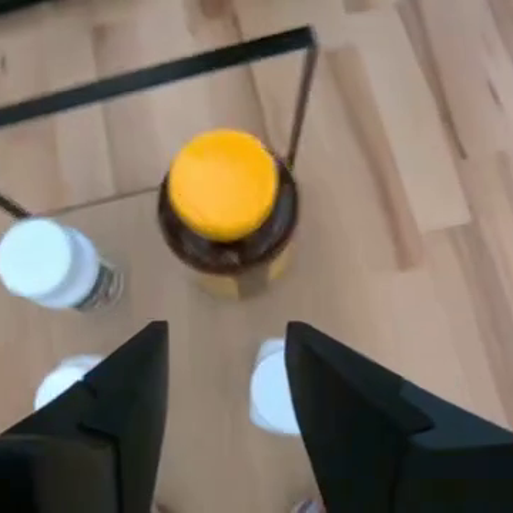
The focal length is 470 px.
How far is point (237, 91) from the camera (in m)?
0.41
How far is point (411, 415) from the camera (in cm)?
6.4
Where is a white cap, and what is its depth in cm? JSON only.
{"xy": [272, 415], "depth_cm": 22.8}
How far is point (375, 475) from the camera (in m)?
0.07
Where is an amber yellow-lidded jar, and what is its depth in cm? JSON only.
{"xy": [228, 187], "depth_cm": 20.1}
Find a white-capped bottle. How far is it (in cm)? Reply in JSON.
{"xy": [54, 271], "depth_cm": 25.1}
